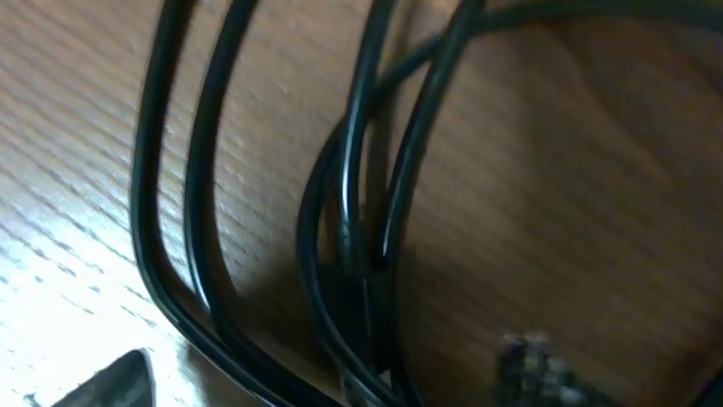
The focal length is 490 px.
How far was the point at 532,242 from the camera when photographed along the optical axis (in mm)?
113

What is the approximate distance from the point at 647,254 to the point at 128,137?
0.396 feet

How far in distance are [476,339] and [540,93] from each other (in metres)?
0.057

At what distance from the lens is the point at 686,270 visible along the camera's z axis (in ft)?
0.384

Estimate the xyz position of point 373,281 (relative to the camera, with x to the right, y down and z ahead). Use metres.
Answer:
(0.002, 0.017, 0.107)

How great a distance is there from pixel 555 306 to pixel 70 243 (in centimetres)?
11.1

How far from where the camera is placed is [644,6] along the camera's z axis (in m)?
0.115

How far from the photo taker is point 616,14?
0.115 metres

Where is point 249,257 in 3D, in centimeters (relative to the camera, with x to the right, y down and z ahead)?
(-2.5, 1.2, 10.7)

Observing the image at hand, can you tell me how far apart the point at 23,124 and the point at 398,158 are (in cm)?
8.5

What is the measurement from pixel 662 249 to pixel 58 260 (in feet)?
0.452

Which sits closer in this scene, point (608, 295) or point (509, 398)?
point (509, 398)

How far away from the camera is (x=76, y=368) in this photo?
0.104 meters

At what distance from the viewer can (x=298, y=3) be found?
108 millimetres

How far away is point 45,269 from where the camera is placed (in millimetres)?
103

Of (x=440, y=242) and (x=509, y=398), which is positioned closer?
(x=509, y=398)

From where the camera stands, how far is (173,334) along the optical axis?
0.106 m

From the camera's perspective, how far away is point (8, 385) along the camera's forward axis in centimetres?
10.2

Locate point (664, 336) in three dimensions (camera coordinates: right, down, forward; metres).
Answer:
(0.069, 0.031, 0.117)

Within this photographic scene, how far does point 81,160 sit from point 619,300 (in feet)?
0.415

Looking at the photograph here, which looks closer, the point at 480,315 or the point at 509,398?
the point at 509,398
